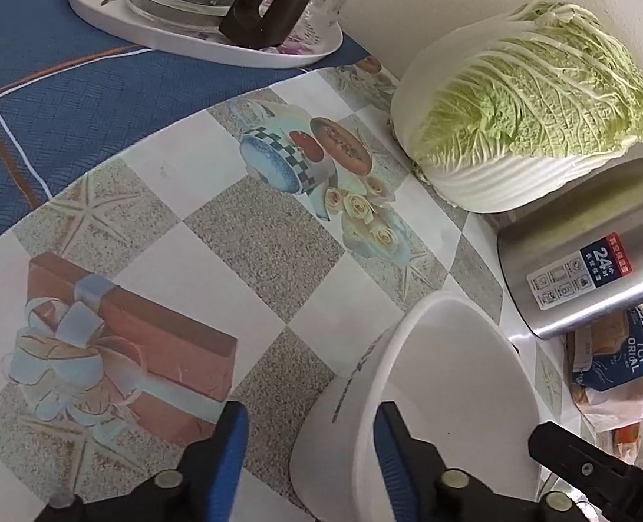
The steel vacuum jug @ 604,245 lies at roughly 22.8 centimetres from the camera.
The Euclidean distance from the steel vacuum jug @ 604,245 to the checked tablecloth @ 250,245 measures 26.9 centimetres.
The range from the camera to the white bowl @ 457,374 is 15.2 centimetres.
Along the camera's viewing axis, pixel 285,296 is 16.3 centimetres out.
